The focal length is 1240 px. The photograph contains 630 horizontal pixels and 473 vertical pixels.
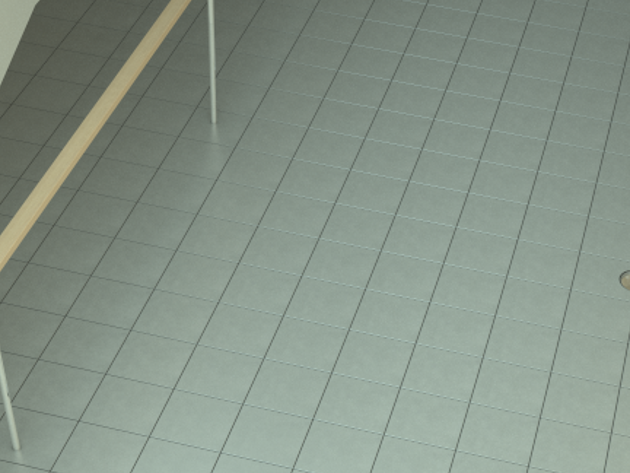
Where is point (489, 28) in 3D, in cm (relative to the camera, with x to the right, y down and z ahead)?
(108, -120, 849)

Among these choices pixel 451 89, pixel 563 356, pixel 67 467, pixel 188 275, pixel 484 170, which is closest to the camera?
pixel 67 467

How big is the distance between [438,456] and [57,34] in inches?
158

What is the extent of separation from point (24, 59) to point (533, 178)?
3028 mm

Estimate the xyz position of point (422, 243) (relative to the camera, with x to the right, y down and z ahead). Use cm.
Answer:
(54, 4, 664)

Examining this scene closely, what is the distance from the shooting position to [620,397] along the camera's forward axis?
5.73 meters

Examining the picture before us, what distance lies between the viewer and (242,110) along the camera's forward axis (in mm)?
7590

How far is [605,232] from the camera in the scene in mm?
6783

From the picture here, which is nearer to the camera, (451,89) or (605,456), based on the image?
(605,456)

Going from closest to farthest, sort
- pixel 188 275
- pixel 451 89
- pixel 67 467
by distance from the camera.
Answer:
pixel 67 467 → pixel 188 275 → pixel 451 89

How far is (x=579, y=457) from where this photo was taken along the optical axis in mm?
5396

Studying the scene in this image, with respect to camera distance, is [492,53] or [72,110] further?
[492,53]

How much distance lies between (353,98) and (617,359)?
98.9 inches

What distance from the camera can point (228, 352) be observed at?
5.88 metres

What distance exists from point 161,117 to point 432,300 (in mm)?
2082

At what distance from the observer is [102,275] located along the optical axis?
6312 millimetres

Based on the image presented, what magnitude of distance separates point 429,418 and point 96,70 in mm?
3332

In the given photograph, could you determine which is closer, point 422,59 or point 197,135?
point 197,135

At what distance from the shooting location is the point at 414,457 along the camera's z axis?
211 inches

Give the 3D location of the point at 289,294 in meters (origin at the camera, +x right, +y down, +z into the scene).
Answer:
(-0.12, 0.27, 6.25)

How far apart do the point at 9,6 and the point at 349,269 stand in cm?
208

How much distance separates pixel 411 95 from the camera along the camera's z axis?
780cm

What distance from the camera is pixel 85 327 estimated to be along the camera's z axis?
5.99 m
